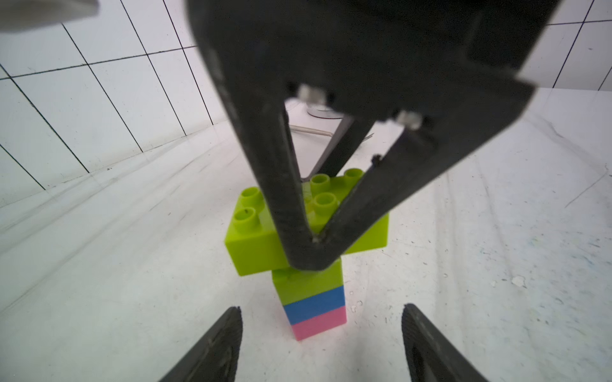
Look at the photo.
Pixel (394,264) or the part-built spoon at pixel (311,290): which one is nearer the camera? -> The part-built spoon at pixel (311,290)
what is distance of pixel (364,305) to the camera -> About 12.9 centimetres
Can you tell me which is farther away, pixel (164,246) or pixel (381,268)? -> Pixel (164,246)
